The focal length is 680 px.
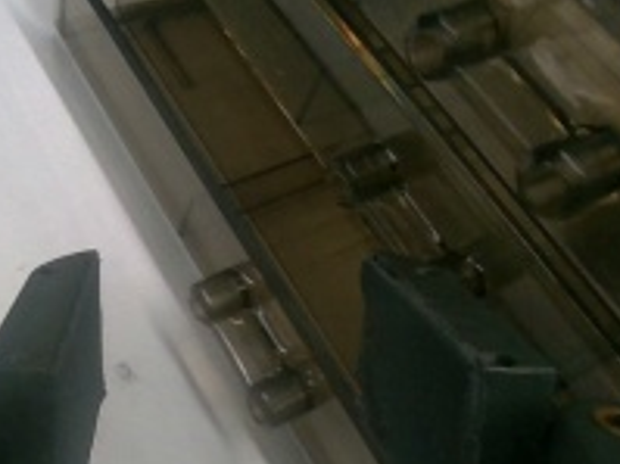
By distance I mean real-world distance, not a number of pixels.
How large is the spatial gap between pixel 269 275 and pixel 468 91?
2.33 inches

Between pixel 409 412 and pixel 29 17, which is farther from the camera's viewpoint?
pixel 29 17

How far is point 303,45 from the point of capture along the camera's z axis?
0.138m

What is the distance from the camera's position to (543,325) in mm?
113

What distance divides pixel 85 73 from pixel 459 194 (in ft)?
0.375

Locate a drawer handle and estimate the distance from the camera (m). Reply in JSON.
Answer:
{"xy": [241, 328], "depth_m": 0.153}

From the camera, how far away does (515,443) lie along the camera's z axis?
77 mm

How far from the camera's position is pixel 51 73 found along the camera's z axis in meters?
0.183

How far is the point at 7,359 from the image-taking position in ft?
0.227

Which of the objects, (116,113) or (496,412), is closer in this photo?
(496,412)

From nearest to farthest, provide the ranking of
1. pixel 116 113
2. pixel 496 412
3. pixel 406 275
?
1. pixel 496 412
2. pixel 406 275
3. pixel 116 113

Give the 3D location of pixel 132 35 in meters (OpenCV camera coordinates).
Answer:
(-0.051, -0.057, 0.191)

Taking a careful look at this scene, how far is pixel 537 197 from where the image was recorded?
0.094 m

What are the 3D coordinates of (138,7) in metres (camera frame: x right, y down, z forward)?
(-0.050, -0.066, 0.195)

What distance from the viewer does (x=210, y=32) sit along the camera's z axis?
0.198 metres

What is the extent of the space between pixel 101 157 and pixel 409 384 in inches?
4.52

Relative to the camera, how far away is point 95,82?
0.591ft

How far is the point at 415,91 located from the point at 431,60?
1.4cm
